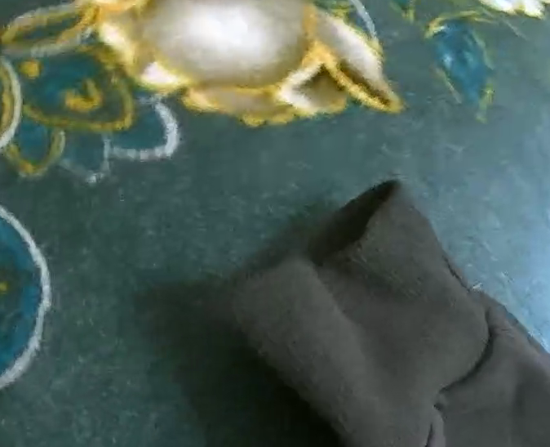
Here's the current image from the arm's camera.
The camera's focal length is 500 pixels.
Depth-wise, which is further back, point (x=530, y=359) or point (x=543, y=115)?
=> point (x=543, y=115)
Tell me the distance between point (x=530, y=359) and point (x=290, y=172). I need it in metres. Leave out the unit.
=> 0.106
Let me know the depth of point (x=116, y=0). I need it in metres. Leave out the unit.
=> 0.170
